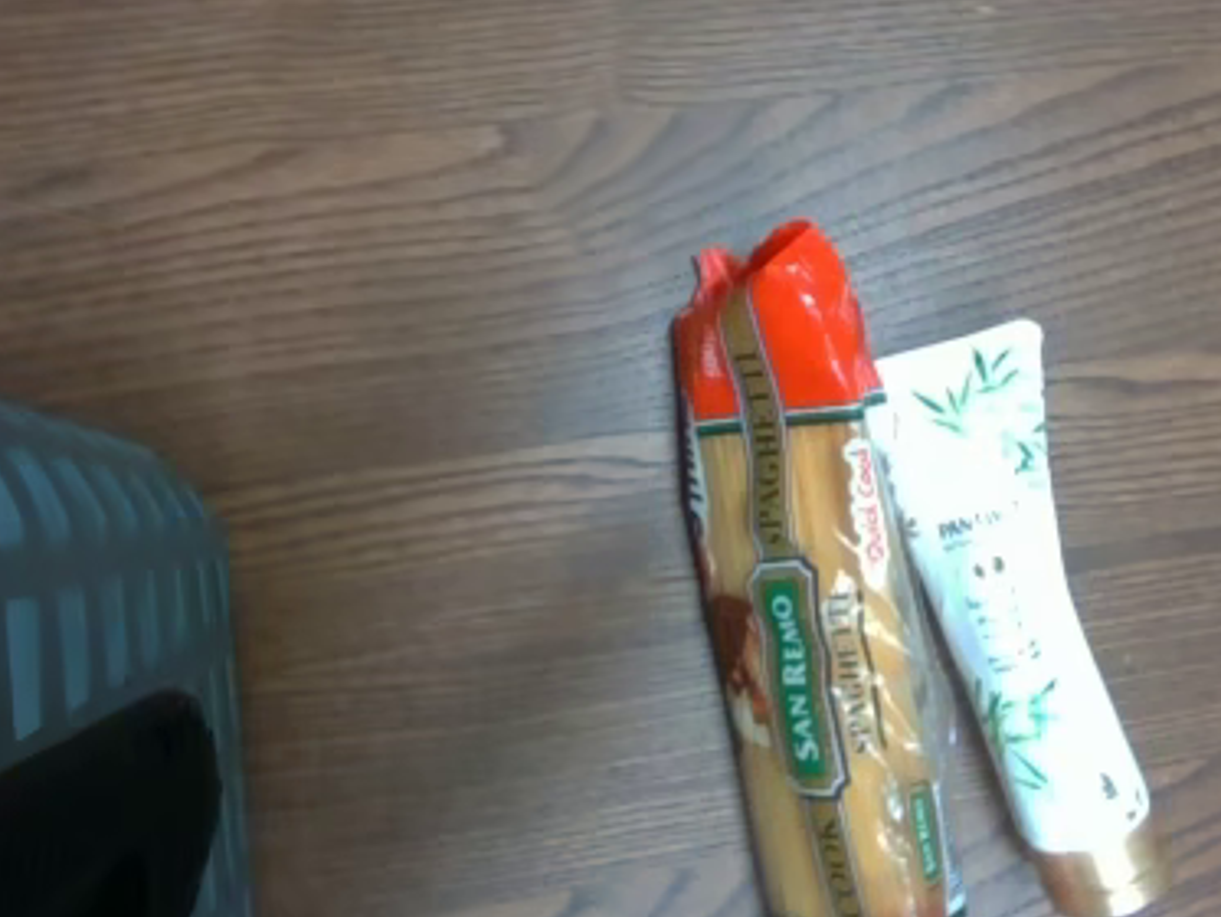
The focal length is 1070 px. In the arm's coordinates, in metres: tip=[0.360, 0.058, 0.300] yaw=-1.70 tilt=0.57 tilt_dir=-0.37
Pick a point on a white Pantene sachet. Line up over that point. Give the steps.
White Pantene sachet: at (960, 417)
Where the gripper would land: (633, 542)
Offset right in the picture ≈ 0.115 m
Offset up in the picture ≈ 0.046 m
Picture right, in the arm's axes = (cos(yaw), sin(yaw)) = (cos(-1.70), sin(-1.70)) = (-0.129, -0.992)
Picture up, in the arm's axes = (-sin(yaw), cos(yaw)) = (0.992, -0.129)
Move = offset right · picture right + offset up · picture up = 0.115 · (-0.129, -0.992) + 0.046 · (0.992, -0.129) = (0.031, -0.120) m
Target = tip + move = (0.360, 0.058) + (0.031, -0.120) = (0.391, -0.062) m
Distance to move = √(0.031² + (-0.120)²) = 0.124 m
Lined up before moving (within 0.02 m)? 0.124 ≥ 0.02, so no
